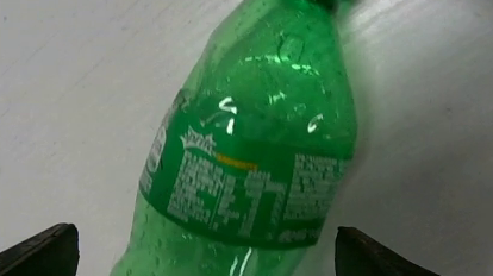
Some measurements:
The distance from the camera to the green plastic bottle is 0.12 m.
